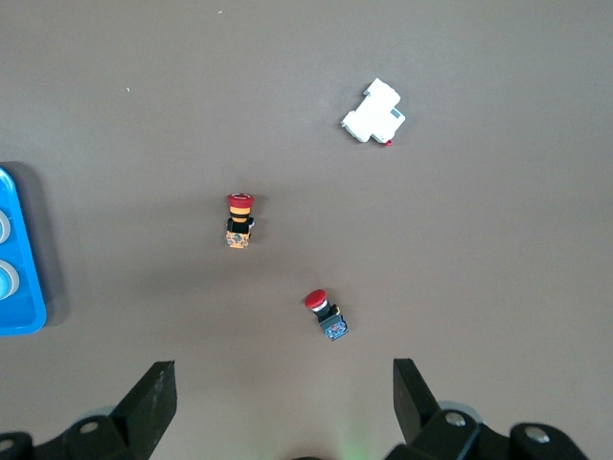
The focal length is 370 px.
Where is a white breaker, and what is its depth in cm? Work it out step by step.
Position in the image: (374, 111)
Endpoints: (359, 141), (397, 92)
Span in pixels = sqrt((397 - 359)**2 + (141 - 92)**2) = 62 px
Actual span ~ 8.2 cm
Depth = focal length * actual span / span in pixels = 370 * 8.2 / 62 = 48.9 cm
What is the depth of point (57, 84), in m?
0.52
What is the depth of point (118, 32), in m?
0.50
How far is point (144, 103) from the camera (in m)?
0.53
